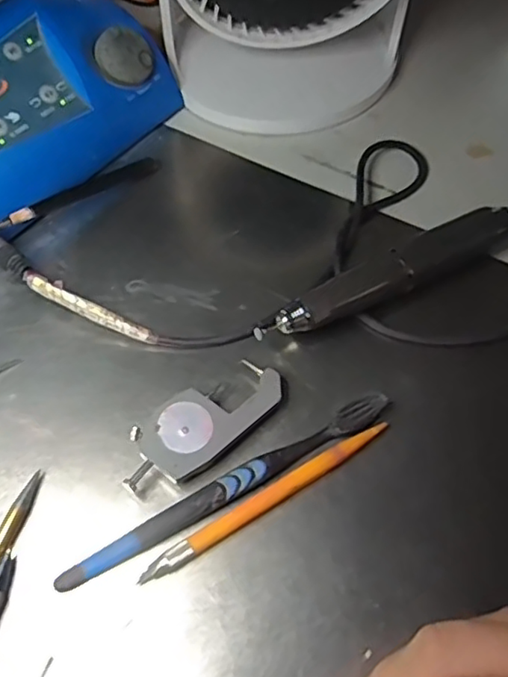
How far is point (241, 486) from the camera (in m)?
0.283
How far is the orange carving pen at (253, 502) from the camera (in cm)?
28.7
